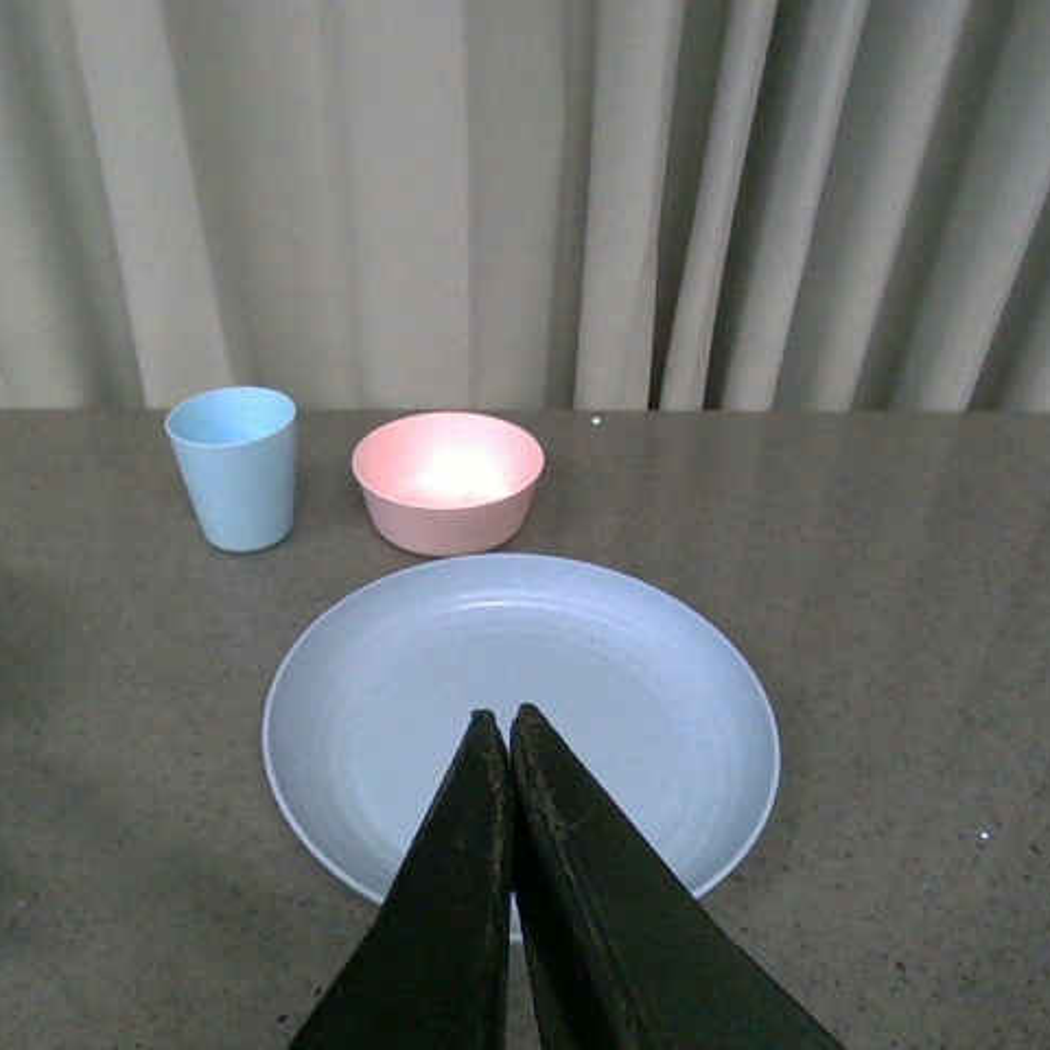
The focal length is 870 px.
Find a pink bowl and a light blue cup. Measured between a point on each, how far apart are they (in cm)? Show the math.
Pink bowl: at (445, 480), depth ~ 59.7 cm
Light blue cup: at (250, 504), depth ~ 52.0 cm
Offset in the image plane ~ 11.9 cm
Depth offset = 59.7 - 52.0 = 7.7 cm
Distance = sqrt(offset in the image plane**2 + depth offset**2) = sqrt(11.9**2 + 7.7**2) = 14.2 cm
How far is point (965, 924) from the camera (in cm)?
33.2
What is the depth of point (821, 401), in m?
0.719
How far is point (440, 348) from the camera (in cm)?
68.0
